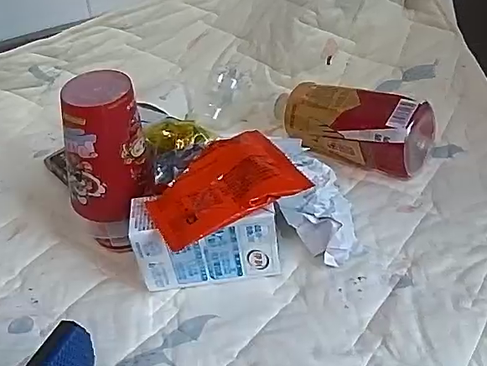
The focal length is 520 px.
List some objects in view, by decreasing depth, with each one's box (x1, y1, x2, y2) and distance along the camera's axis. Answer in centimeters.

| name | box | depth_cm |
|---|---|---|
| red can | [277, 83, 436, 179] | 44.5 |
| white blue box | [129, 198, 280, 290] | 37.7 |
| red packet | [145, 131, 312, 252] | 37.1 |
| red can | [60, 70, 150, 251] | 36.1 |

